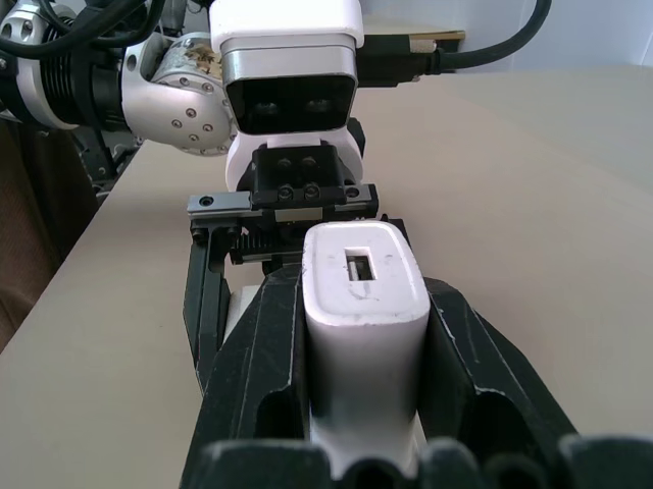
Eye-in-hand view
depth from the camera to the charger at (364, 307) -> Around 70 mm.
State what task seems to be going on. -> Two robot grippers seem to be holding or handing over a USB charger.
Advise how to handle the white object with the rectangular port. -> Grip it gently by its smooth sides and keep the port on its end clear.
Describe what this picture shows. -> A white USB charger sits between the black jaws of a gripper over a beige tabletop, with another robot arm and its gripper facing it and black cables behind.
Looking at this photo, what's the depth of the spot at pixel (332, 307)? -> Around 70 mm.
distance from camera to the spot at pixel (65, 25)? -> Around 196 mm.
